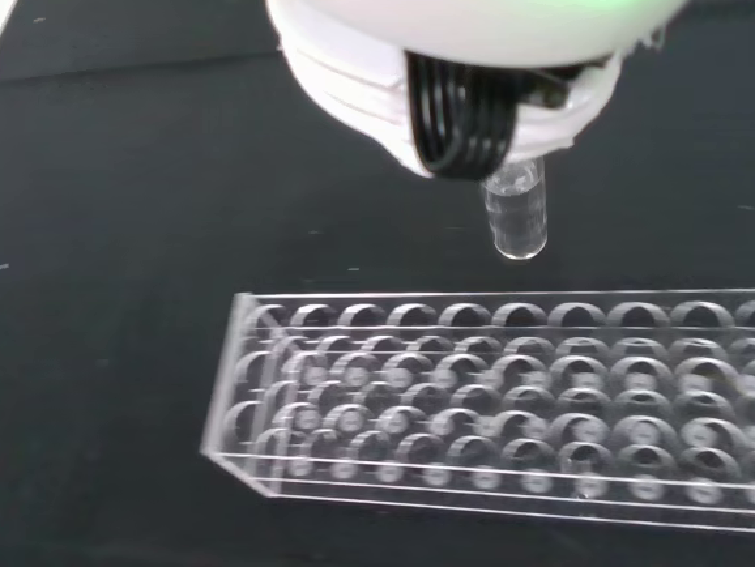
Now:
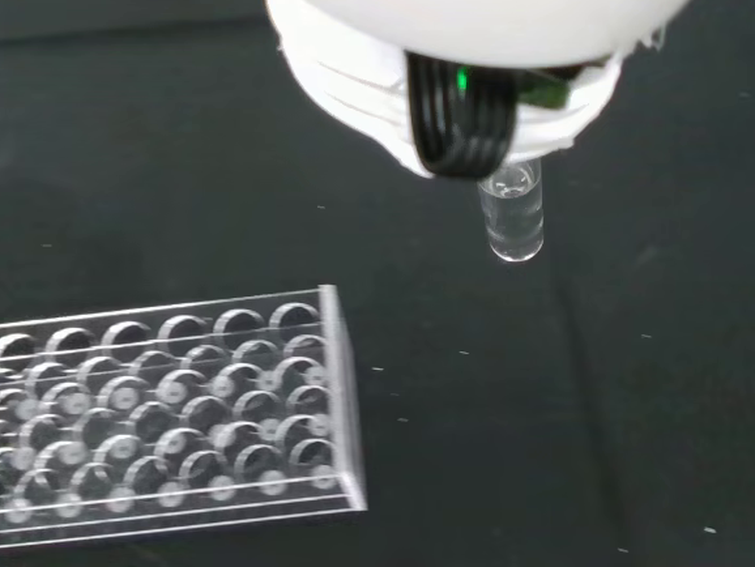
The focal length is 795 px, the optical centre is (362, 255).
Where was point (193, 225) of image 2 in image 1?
[603, 216]
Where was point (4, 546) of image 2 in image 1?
[423, 504]
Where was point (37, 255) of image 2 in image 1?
[447, 234]
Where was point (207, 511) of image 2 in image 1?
[628, 506]
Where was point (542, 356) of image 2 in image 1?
out of view
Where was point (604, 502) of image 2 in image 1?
out of view
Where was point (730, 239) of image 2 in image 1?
out of view
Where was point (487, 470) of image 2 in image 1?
out of view
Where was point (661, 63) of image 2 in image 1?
out of view
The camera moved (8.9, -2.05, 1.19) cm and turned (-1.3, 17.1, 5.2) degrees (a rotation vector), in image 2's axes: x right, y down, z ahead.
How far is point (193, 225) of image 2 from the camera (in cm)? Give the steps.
Match in image 1: (603, 216)
Lens distortion: small
With the camera's turn undone = (603, 216) rotated by (1.3, -17.1, -5.2) degrees = (354, 190)
Disparity in x = 354 - 193 = 161 px
Pixels from centre = 354 - 362 = -8 px
Depth = (focal length × move right - pixels from centre × move ahead) / disparity = (795 × 8.9 - (-8) × 1.19) / 161 = (7075.5 - (-9.52)) / 161 = 7085.02 / 161 = 44.0 cm
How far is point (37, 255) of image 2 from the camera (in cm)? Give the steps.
Match in image 1: (447, 234)
Lens distortion: small
With the camera's turn undone = (447, 234) rotated by (1.3, -17.1, -5.2) degrees = (205, 219)
Disparity in x = 205 - 37 = 168 px
Pixels from centre = 205 - 362 = -157 px
Depth = (focal length × move right - pixels from centre × move ahead) / disparity = (795 × 8.9 - (-157) × 1.19) / 168 = (7075.5 - (-186.83)) / 168 = 7262.33 / 168 = 43.2 cm
